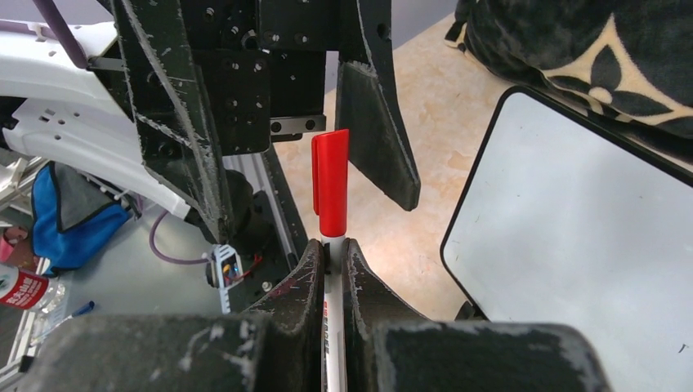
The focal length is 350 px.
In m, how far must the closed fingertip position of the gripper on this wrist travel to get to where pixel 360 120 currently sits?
0.059

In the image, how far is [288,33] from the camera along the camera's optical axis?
6.56 inches

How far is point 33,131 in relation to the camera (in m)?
0.372

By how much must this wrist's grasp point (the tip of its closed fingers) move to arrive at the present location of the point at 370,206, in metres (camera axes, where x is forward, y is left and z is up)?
(0.364, -0.038, 0.009)

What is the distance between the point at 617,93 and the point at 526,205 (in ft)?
0.722

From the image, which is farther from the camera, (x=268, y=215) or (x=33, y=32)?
(x=268, y=215)

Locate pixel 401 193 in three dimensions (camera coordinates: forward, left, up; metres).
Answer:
(0.143, -0.022, 0.002)

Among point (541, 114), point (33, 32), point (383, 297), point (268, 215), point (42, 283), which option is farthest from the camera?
point (42, 283)

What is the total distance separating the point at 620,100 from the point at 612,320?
27.3 centimetres

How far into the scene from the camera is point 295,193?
0.594m

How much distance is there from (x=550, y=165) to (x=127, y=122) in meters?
0.428

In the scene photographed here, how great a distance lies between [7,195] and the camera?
106.2 centimetres

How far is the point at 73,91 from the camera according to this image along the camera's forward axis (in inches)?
11.74

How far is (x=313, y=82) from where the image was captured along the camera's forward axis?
19.6 cm

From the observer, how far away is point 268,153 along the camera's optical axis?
0.687m

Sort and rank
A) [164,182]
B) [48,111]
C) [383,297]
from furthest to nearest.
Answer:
[48,111], [164,182], [383,297]

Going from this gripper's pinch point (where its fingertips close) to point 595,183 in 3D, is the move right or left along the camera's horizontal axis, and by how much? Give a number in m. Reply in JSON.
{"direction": "right", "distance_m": 0.166}

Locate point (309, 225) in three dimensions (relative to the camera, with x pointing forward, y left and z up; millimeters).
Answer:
(542, 57, -42)

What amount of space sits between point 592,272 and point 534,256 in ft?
0.154

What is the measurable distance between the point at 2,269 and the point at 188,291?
0.347m

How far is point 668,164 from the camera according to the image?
0.191m

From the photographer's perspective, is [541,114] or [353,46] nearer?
[353,46]

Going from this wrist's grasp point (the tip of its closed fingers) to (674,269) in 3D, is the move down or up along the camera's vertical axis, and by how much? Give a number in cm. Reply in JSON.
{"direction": "down", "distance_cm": 2.0}

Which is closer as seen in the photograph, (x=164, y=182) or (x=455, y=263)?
(x=164, y=182)

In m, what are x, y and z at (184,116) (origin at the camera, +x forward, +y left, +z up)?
(0.119, 0.055, 0.028)

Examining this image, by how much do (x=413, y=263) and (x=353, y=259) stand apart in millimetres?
338

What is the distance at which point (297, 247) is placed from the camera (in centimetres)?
52.9
